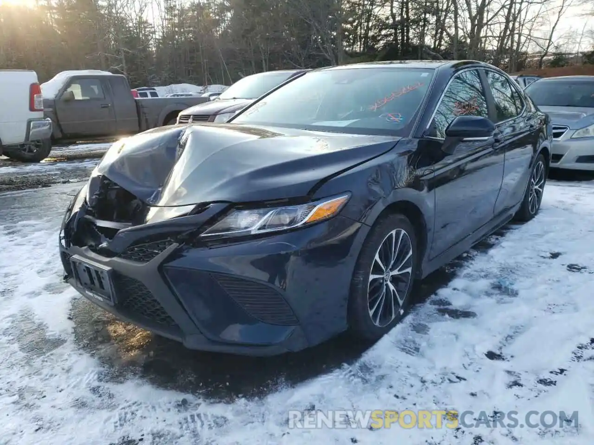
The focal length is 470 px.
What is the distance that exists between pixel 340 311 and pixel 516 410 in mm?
887

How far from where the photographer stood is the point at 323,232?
211 centimetres

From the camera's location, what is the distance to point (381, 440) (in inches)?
75.8

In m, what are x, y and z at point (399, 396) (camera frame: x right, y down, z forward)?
(0.48, 0.81, 2.18)

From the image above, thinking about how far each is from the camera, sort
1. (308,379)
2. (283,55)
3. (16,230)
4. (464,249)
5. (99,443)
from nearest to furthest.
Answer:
(99,443) → (308,379) → (464,249) → (16,230) → (283,55)

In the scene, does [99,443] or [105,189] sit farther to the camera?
[105,189]

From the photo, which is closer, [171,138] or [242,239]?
[242,239]

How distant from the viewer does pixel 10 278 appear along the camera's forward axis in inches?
137

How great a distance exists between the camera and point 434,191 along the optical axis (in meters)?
2.83

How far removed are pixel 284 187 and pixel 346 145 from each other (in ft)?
1.98

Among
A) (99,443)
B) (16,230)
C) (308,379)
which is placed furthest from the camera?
(16,230)

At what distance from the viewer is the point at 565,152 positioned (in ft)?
22.6

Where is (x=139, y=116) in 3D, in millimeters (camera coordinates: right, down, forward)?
(-4068, -2758, 12094)

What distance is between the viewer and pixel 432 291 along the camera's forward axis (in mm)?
3283

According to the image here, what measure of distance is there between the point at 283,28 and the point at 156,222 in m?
40.4

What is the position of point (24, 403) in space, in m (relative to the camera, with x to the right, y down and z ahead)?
(-1.26, 0.84, 2.16)

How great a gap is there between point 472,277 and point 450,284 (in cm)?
22

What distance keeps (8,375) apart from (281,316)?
1.47 metres

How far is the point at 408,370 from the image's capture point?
7.76 ft

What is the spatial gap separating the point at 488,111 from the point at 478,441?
2635 millimetres

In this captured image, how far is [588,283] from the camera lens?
3.32 metres

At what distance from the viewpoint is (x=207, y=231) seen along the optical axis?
80.3 inches

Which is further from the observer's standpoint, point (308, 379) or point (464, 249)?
point (464, 249)
